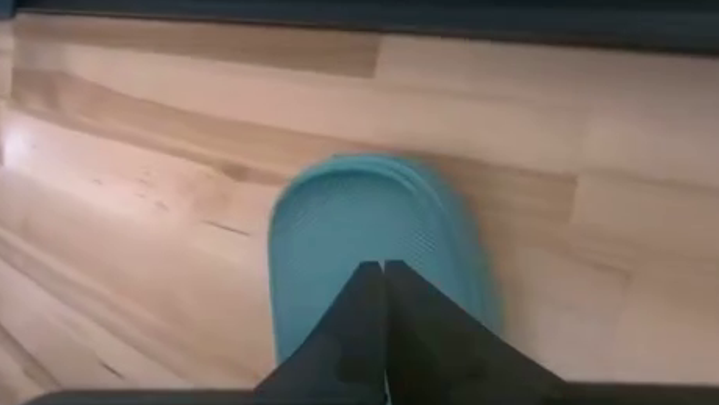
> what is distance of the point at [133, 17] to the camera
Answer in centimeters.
Close to 26.5 cm.
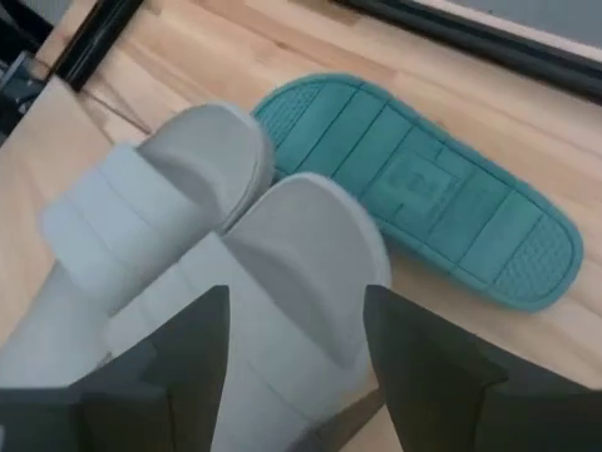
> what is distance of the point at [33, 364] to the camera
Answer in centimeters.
Close to 24.5 cm.
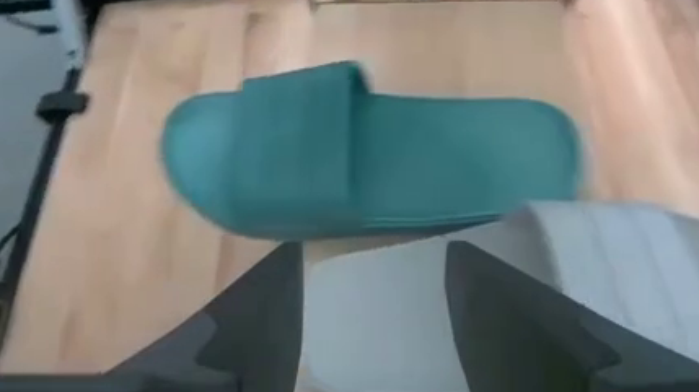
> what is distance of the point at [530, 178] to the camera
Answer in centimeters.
Close to 30.6 cm.
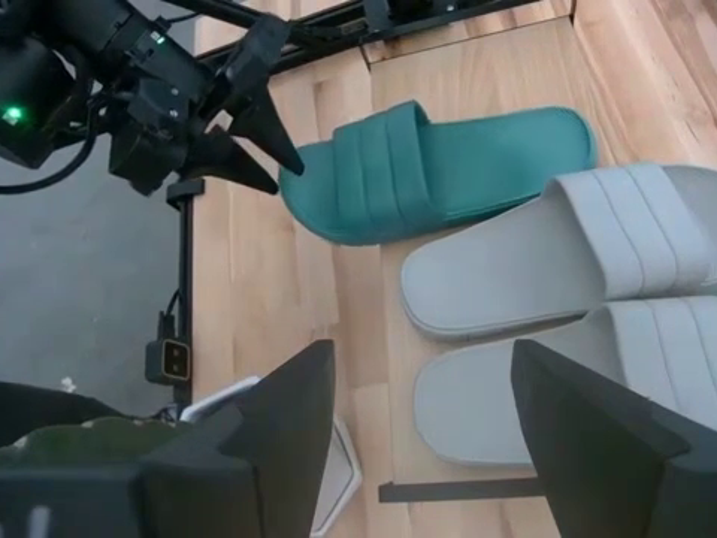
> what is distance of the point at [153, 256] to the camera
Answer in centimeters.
Close to 177.4 cm.
